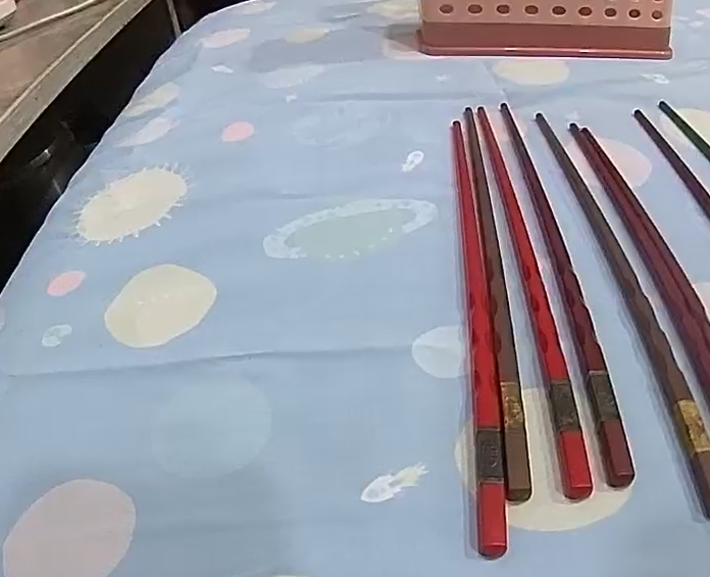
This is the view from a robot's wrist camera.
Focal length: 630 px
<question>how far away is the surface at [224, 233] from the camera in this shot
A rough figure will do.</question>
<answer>0.28 meters.</answer>
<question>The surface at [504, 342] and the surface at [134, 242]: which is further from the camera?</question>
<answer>The surface at [134, 242].</answer>
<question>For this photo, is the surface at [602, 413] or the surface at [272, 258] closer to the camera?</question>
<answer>The surface at [602, 413].</answer>
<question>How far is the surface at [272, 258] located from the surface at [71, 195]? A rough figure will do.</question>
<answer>0.16 meters.</answer>
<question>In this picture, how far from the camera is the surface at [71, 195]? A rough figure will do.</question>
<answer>0.34 meters.</answer>
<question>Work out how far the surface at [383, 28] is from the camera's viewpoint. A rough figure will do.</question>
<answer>0.47 meters.</answer>
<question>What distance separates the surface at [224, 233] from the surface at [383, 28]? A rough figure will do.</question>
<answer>0.28 meters.</answer>
